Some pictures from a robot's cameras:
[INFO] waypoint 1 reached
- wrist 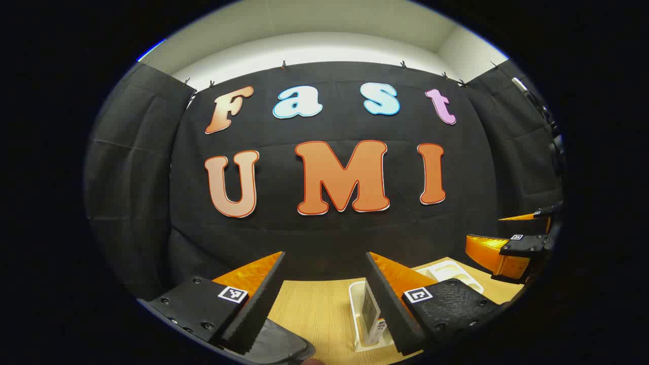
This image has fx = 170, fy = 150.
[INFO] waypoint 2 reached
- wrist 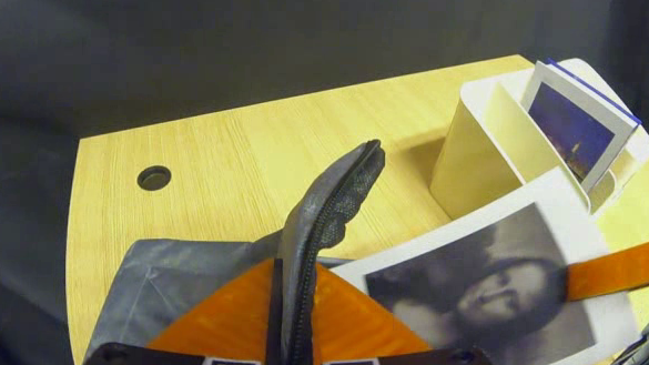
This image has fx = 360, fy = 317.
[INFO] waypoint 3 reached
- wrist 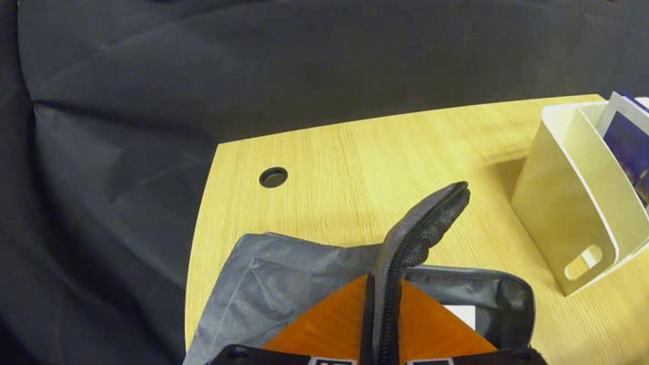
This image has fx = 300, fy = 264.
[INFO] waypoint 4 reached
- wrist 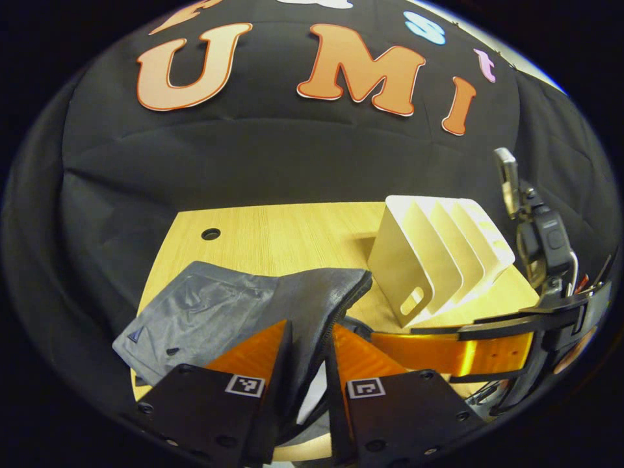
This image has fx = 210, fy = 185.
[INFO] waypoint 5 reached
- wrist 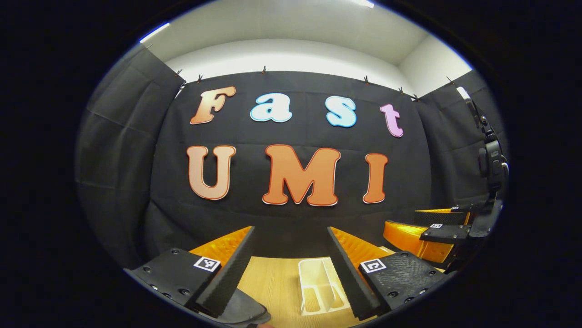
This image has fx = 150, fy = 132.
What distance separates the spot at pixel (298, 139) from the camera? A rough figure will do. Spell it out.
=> Seventy-six centimetres
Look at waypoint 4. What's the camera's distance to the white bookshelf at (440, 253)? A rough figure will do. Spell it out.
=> Thirty-five centimetres
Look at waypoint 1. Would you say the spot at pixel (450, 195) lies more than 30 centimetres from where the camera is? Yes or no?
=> Yes
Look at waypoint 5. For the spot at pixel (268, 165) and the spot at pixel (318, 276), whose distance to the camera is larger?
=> The spot at pixel (268, 165)
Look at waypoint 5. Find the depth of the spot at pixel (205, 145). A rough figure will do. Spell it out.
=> Seventy-three centimetres
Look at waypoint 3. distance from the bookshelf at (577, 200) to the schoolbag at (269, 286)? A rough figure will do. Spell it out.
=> Forty-one centimetres
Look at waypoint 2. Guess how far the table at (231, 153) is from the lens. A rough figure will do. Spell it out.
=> Fifty-eight centimetres
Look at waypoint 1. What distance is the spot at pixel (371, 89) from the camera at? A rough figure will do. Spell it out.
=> Sixty-seven centimetres
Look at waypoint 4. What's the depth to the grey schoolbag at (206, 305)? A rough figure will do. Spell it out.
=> Thirty-two centimetres
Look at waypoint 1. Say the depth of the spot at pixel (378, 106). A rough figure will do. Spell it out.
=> Sixty-seven centimetres
